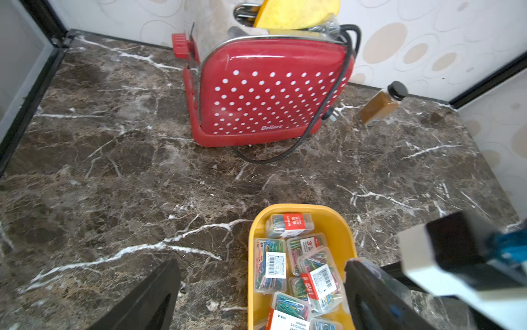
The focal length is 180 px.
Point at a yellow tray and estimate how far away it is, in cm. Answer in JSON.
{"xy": [330, 223], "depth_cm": 30.7}
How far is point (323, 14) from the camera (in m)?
0.243
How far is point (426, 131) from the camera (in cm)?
55.1
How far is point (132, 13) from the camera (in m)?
0.392
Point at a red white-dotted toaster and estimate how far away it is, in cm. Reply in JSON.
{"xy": [260, 77], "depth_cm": 23.4}
